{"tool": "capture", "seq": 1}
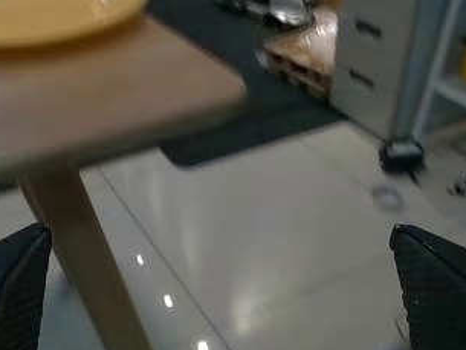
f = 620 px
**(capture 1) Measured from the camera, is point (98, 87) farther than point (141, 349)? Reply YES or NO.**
NO

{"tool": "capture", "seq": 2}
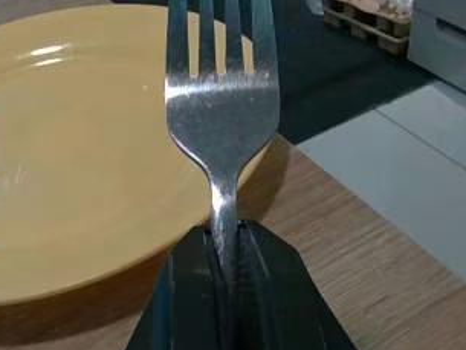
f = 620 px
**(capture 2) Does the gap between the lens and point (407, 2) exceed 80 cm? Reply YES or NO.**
YES

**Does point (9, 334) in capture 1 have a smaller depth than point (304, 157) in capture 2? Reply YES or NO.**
YES

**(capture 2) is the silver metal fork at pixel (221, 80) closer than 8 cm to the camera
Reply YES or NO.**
NO

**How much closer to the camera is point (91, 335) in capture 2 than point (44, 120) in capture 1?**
21.9 cm

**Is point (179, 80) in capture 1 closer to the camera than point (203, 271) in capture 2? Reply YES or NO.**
NO

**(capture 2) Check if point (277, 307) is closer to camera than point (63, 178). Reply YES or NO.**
YES

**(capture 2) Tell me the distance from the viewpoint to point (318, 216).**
23.1 cm

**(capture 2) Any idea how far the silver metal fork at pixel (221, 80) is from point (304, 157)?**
12.7 cm

